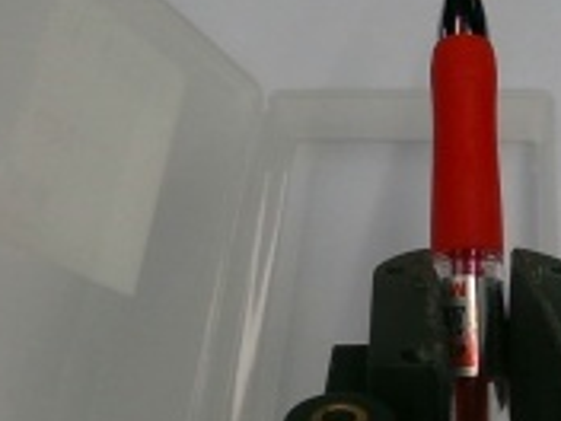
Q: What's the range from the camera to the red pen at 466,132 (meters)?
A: 0.095
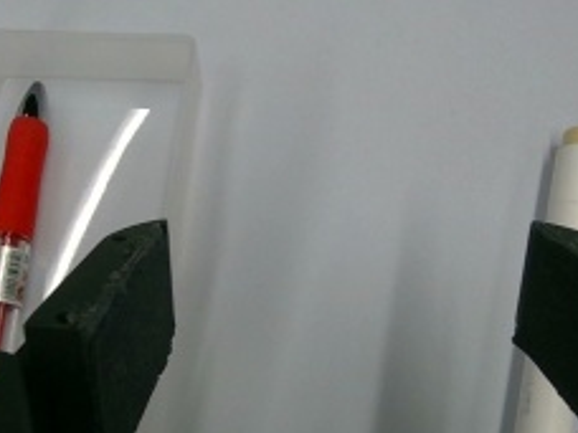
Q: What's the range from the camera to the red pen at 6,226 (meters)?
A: 0.149
